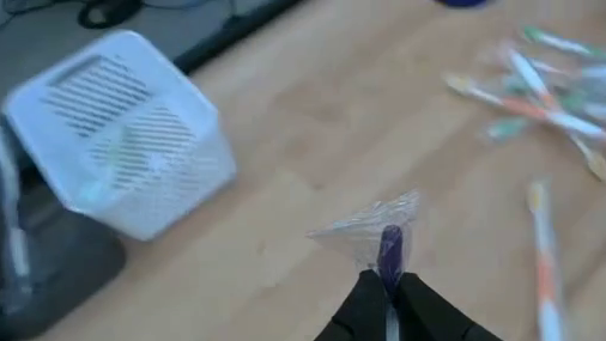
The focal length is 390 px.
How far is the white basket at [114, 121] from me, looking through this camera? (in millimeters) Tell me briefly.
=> The white basket at [114, 121] is at a depth of 461 millimeters.
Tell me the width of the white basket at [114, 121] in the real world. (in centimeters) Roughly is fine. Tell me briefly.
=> The white basket at [114, 121] measures 15 centimeters across.
